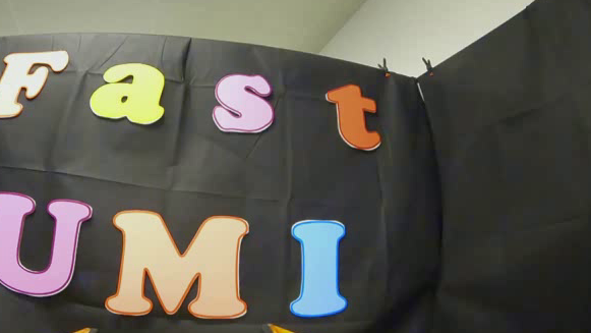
In this image, the depth of the surface at (152, 325) is roughly 65.2 cm.
From where the picture was taken, the surface at (382, 318) is about 91.1 cm away.
From the surface at (6, 108) to the surface at (194, 306) it is 88.3 cm.
Of the surface at (326, 58) and the surface at (194, 306), the shallower in depth is the surface at (194, 306).
